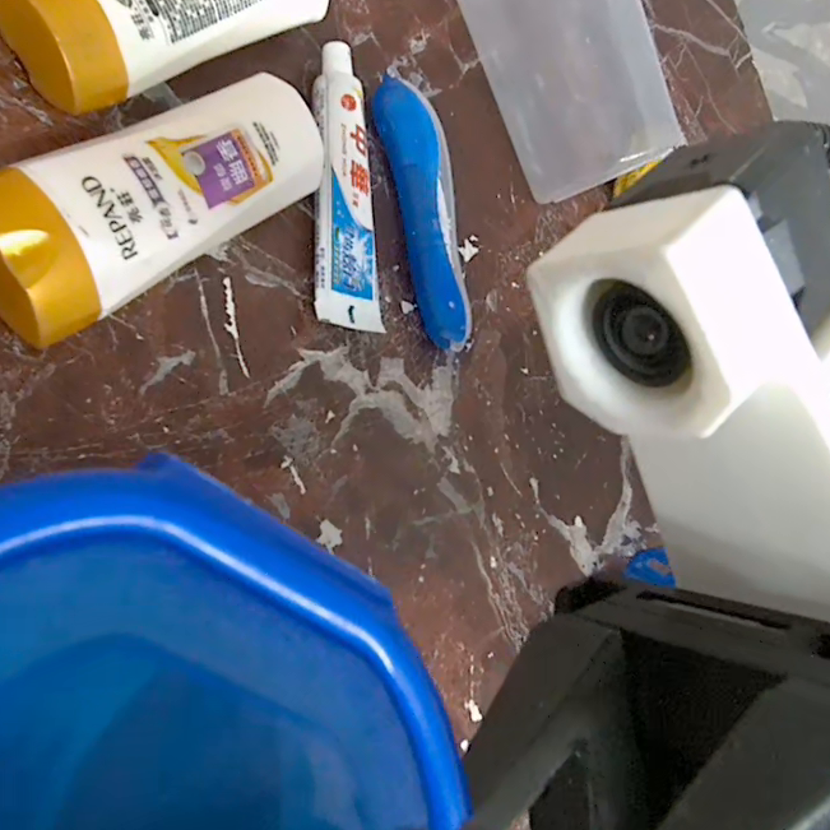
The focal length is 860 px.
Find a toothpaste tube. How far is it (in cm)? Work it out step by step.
Pixel: (346, 203)
Opposite edges: (329, 42), (349, 327)
Apparent size = √((349 - 329)² + (327 - 42)²) = 286 px
Actual size ≈ 10.5 cm
Depth = focal length × actual size / apparent size = 860 × 10.5 / 286 = 31.6 cm
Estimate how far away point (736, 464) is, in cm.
14.0
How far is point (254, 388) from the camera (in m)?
0.28
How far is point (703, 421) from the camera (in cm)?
12.6
